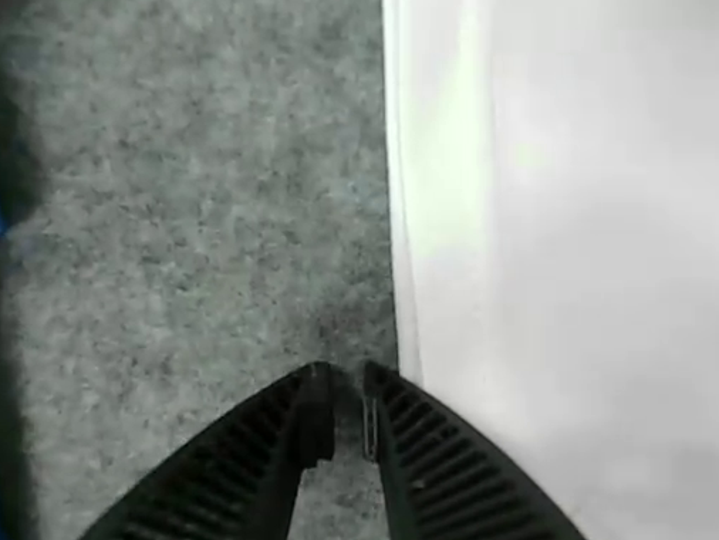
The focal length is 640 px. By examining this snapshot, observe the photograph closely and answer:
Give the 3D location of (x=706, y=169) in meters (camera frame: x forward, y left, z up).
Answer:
(0.114, -0.061, 0.018)

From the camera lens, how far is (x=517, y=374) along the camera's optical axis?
0.12 meters

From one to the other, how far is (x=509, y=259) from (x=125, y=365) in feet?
0.24

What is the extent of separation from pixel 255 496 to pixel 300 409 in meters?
0.02

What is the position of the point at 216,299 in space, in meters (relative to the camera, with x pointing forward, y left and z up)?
(0.119, 0.026, -0.005)

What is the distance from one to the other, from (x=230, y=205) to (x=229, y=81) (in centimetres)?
2.1

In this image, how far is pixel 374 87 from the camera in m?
0.11

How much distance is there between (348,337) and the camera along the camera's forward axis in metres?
0.12

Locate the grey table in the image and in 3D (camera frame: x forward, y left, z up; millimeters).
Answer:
(191, 195), at (116, 30, 13)

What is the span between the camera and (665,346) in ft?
0.39

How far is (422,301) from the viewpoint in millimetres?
119

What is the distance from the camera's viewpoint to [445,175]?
0.379 feet

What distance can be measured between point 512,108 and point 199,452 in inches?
3.05

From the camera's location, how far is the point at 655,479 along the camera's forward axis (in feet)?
0.39

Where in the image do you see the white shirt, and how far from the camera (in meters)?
[601,223], 0.115 meters

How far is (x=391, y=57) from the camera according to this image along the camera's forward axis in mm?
112
